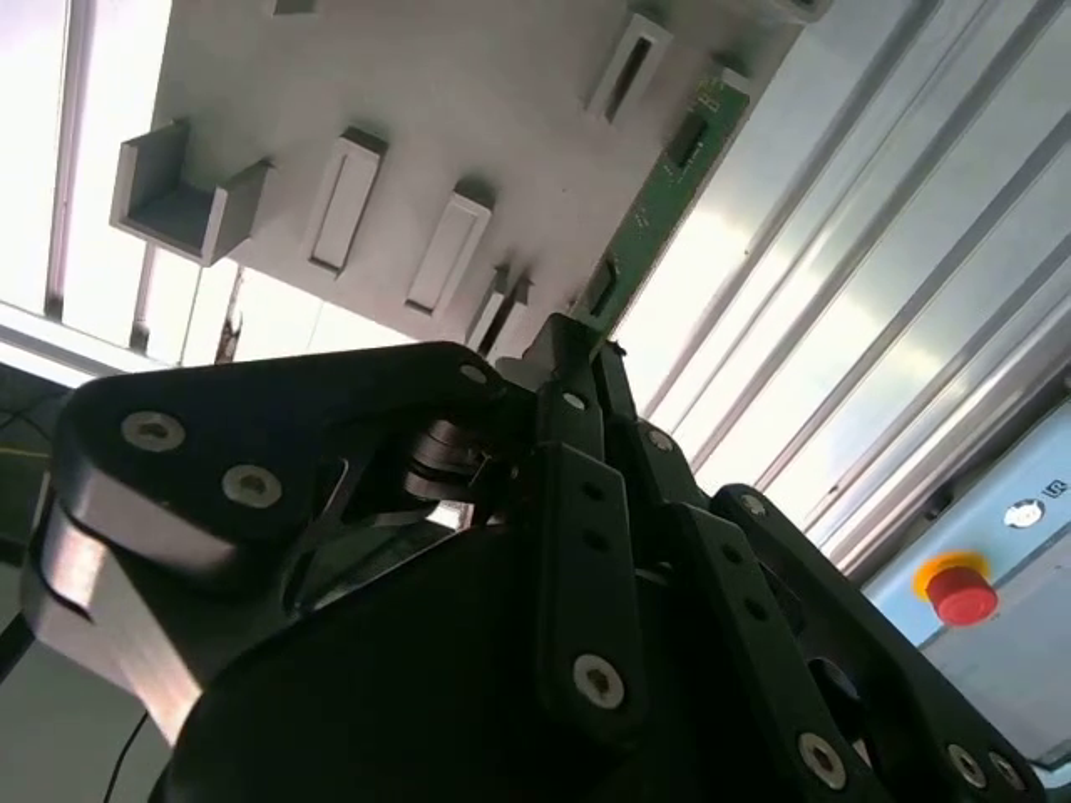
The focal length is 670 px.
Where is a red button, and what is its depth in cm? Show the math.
Position in the image: (964, 601)
Edge pixels: (948, 569), (977, 623)
Apparent span = sqrt((977 - 948)^2 + (623 - 569)^2) = 61 px
Physical span: about 3.0 cm
Distance from the camera = focal length * physical span / apparent span = 670 * 3.0 / 61 = 33.0 cm
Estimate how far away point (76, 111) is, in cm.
26.3
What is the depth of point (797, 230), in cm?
28.1
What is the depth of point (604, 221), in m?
0.273
